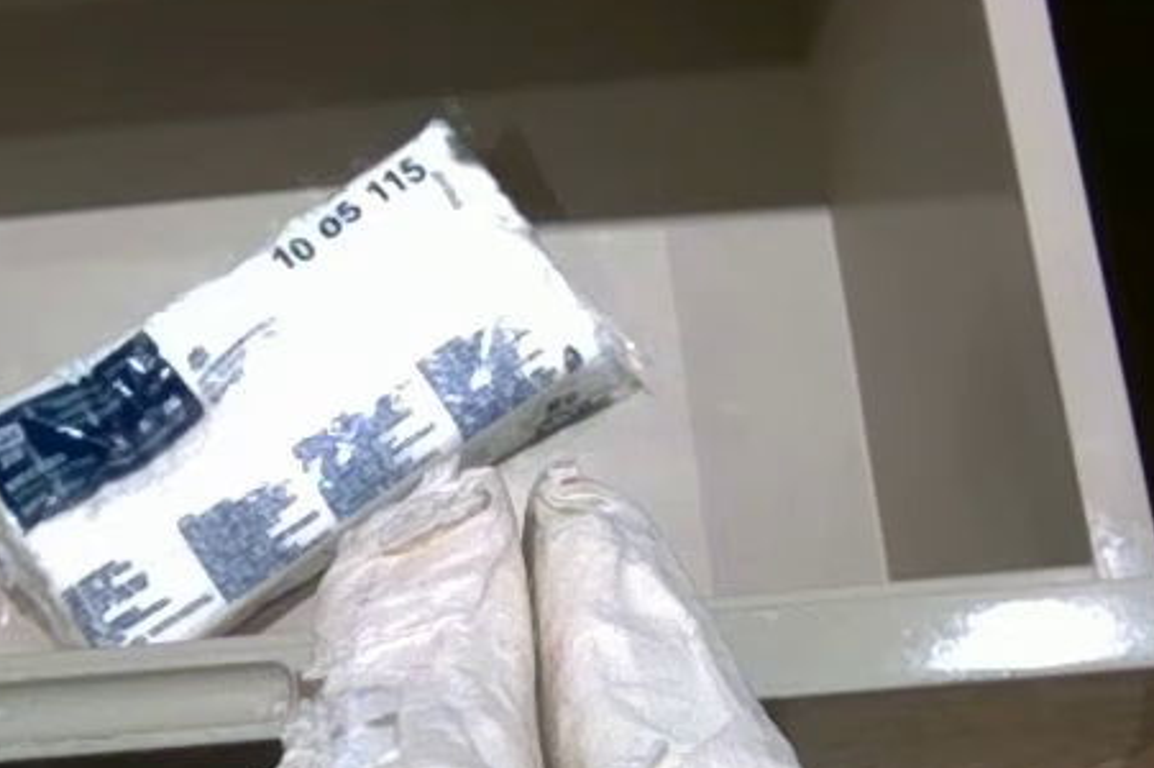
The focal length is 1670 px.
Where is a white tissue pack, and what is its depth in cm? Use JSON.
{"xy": [397, 346], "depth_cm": 50.8}
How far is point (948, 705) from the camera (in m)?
0.33
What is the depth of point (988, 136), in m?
0.38
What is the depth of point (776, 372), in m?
0.51
